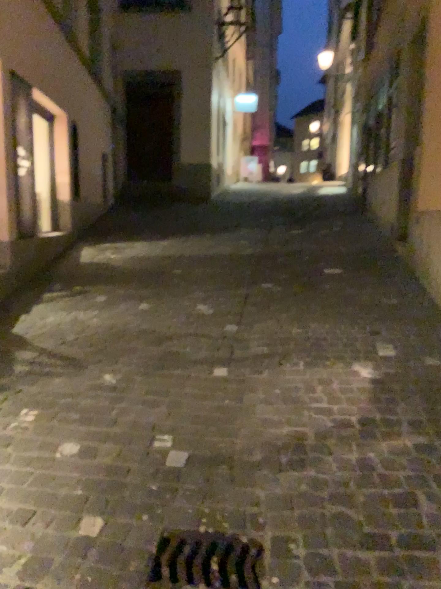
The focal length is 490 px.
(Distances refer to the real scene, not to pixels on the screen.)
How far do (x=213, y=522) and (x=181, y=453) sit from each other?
0.42m

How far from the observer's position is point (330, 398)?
261 cm

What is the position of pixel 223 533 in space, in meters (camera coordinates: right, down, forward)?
(0.01, 0.88, 1.77)

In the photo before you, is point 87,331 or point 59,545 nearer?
point 59,545

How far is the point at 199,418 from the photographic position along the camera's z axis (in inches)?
96.8

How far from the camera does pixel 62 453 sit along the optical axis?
2145mm

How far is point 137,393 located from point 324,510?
1227 millimetres

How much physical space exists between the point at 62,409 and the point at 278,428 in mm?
1086

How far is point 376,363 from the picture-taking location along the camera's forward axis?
9.78 feet

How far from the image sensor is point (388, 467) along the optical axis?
204 cm

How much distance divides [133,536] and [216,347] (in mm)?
1672

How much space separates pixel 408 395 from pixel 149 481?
4.70 ft

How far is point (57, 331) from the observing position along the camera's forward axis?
347cm

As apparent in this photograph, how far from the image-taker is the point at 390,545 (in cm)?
164

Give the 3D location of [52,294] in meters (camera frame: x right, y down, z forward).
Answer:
(-1.44, 0.06, 4.27)

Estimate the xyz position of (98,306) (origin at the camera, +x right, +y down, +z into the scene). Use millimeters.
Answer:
(-985, 146, 4023)

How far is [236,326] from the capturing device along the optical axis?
3.65m

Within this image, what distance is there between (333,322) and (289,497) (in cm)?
197

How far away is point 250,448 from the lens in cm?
221
